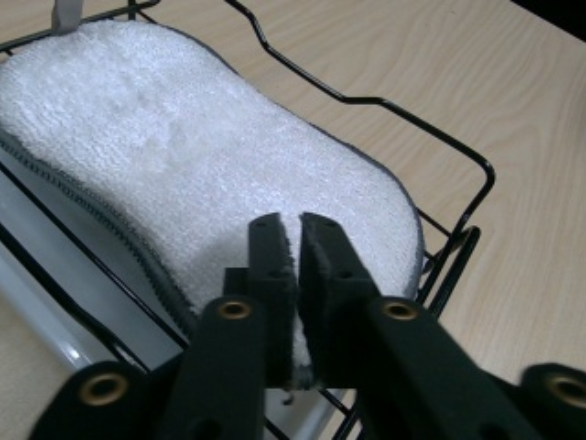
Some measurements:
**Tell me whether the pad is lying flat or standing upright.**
It is lying flat across the wire rack.

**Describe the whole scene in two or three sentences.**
A fuzzy white pad with dark grey edging rests on a black wire rack, with a pale tray underneath. The rack stands on a light wood-grain surface. A black two-fingered gripper reaches in from the bottom of the view.

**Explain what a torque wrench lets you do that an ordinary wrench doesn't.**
It lets you tighten a bolt or nut to a specific, chosen torque.

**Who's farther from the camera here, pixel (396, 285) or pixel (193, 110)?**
pixel (193, 110)

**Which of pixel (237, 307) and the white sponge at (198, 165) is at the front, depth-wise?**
pixel (237, 307)

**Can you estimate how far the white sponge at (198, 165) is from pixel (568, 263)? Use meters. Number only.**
0.217

